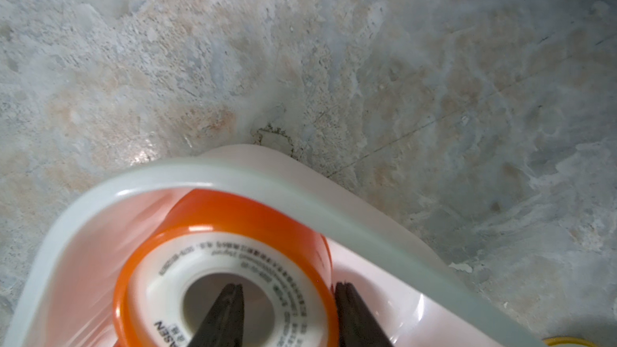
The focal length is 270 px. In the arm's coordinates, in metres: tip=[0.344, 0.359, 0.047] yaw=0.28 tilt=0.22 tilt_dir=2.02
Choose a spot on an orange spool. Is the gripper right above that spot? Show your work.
Orange spool: pixel (221, 235)
Spot straight below the gripper: (284, 298)
Gap right in the image ≈ -0.017 m
Gap up in the image ≈ 0.033 m
Image right, in the arm's axes = (cos(yaw), sin(yaw)) = (cos(0.28), sin(0.28)) = (0.961, 0.276)
Image up, in the arm's axes = (-sin(yaw), cos(yaw)) = (-0.276, 0.961)
Move = gap right * image right + gap up * image up = -0.017 * (0.961, 0.276) + 0.033 * (-0.276, 0.961) = (-0.025, 0.027) m
Goal = tip + move = (0.344, 0.359) + (-0.025, 0.027) = (0.319, 0.386) m
Length of the move = sqrt((-0.025)^2 + 0.027^2) = 0.037 m
Lined up (within 0.02 m)? 0.037 >= 0.02, so no
